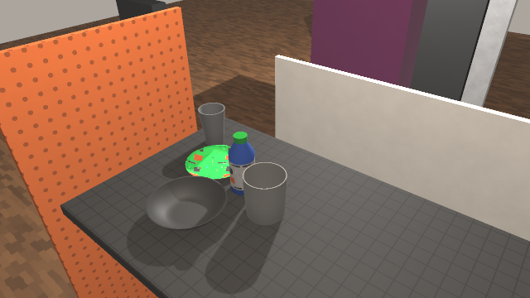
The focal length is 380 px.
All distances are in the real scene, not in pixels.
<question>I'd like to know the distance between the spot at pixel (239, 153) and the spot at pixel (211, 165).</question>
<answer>roughly 171 mm</answer>
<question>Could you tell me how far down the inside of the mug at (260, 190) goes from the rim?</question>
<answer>roughly 94 mm</answer>
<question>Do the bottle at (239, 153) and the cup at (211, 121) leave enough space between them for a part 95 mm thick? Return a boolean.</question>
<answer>true</answer>
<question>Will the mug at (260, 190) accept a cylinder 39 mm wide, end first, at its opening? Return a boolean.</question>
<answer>true</answer>
